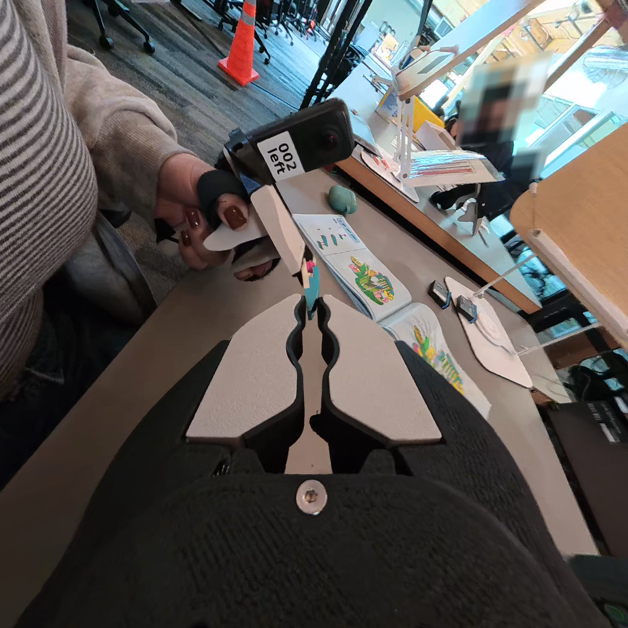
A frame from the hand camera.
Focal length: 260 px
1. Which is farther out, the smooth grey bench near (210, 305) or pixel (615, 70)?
pixel (615, 70)
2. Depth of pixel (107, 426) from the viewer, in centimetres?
15.2 cm
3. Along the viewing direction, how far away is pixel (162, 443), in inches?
2.5 in
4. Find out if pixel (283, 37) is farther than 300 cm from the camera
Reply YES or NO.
YES
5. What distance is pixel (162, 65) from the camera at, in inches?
75.9 in
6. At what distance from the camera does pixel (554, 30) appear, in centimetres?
478.2 cm
